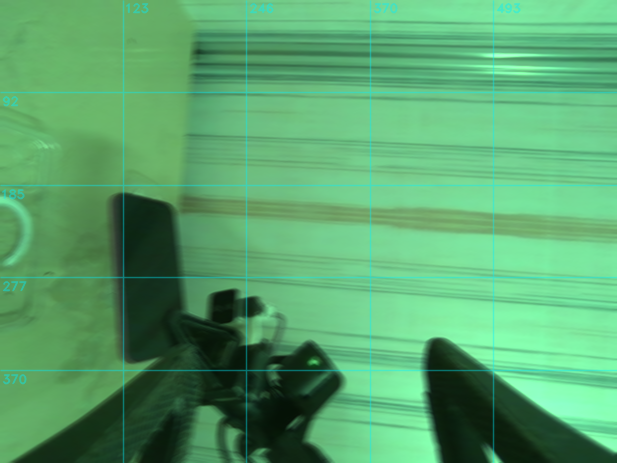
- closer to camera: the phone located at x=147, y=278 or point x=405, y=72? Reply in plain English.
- The phone located at x=147, y=278 and point x=405, y=72 differ in depth, and the closer of them is the phone located at x=147, y=278.
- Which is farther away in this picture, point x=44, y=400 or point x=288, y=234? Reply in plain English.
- From the camera's viewpoint, the farther of point x=44, y=400 and point x=288, y=234 is point x=288, y=234.
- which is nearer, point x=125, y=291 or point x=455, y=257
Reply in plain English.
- In the comparison between point x=125, y=291 and point x=455, y=257, the closer to the camera is point x=125, y=291.
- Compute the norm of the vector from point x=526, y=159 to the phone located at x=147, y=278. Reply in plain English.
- A straight line from point x=526, y=159 to the phone located at x=147, y=278 would be 0.572 metres long.
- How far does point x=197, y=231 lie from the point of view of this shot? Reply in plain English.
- Point x=197, y=231 is at a depth of 0.637 metres.
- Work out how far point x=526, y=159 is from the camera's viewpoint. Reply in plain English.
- Looking through the camera, point x=526, y=159 is about 0.586 metres away.
